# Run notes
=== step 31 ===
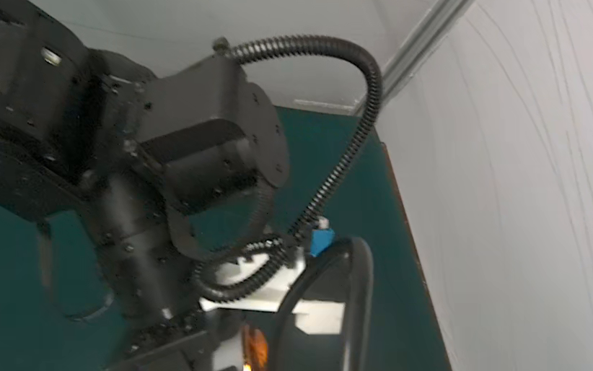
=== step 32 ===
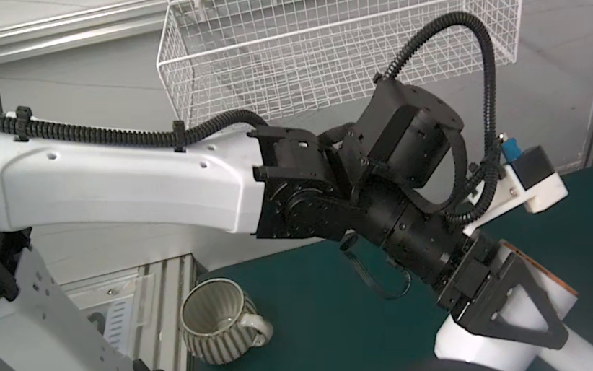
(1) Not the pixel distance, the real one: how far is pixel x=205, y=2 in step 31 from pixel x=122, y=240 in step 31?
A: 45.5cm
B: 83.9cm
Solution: A
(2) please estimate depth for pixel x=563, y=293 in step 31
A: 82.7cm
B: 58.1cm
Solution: B
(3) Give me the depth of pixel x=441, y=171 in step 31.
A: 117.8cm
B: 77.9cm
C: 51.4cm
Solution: B
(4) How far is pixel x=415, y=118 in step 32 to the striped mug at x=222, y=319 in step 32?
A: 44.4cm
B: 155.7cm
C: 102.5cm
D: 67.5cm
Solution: A
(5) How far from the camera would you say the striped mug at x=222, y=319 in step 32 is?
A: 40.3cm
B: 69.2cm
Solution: B
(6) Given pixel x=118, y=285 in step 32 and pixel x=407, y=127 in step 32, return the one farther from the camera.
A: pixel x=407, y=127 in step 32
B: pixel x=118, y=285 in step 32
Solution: B
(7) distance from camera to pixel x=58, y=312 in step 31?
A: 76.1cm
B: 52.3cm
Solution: B
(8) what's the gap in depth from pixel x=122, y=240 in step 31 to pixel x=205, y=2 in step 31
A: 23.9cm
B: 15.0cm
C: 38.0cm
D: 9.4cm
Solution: C
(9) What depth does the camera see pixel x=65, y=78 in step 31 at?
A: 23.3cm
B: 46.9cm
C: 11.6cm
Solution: A
